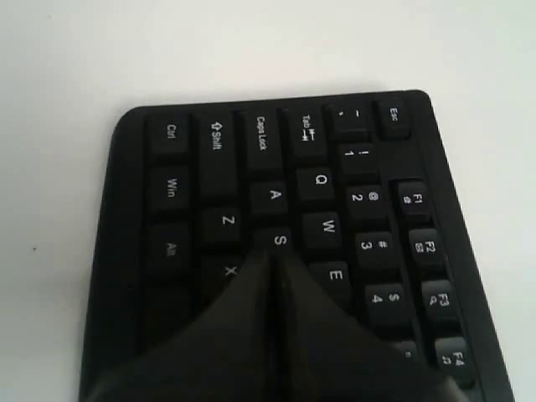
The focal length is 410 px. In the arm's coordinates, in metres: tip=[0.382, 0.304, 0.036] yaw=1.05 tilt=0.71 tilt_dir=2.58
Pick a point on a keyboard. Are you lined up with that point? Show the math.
Keyboard: at (339, 180)
Spot straight below the gripper: (264, 309)
Offset right in the image ≈ 0.028 m
Offset up in the image ≈ 0.048 m
Image right, in the arm's axes = (cos(yaw), sin(yaw)) = (cos(1.05), sin(1.05)) = (0.498, 0.867)
Image up, in the arm's axes = (-sin(yaw), cos(yaw)) = (-0.867, 0.498)
Move = offset right × image right + offset up × image up = 0.028 × (0.498, 0.867) + 0.048 × (-0.867, 0.498) = (-0.028, 0.048) m
Target = tip + move = (0.382, 0.304) + (-0.028, 0.048) = (0.354, 0.352) m
Length of the move = √((-0.028)² + 0.048²) = 0.056 m
Lined up (within 0.02 m)? 0.056 ≥ 0.02, so no
